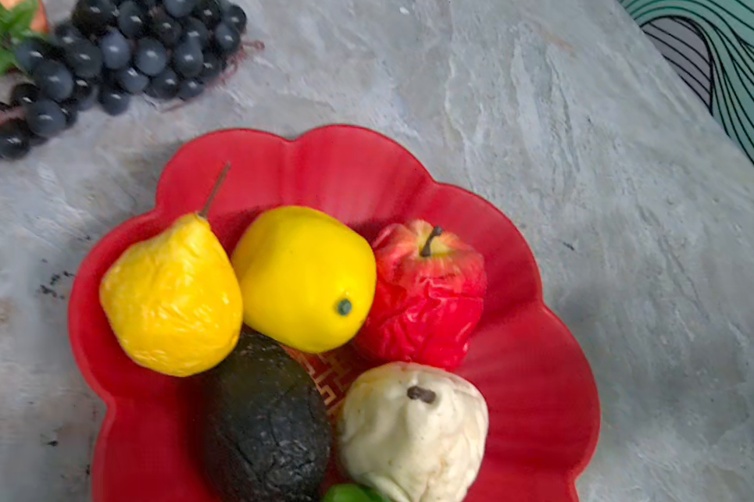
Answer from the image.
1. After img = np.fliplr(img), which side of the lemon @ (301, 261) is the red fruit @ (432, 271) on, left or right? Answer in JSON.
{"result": "left"}
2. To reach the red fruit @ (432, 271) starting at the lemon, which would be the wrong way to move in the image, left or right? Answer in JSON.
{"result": "left"}
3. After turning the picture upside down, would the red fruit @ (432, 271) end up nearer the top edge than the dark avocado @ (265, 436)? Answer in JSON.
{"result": "no"}
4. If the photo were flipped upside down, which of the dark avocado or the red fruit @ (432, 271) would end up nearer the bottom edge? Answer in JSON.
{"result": "the red fruit"}
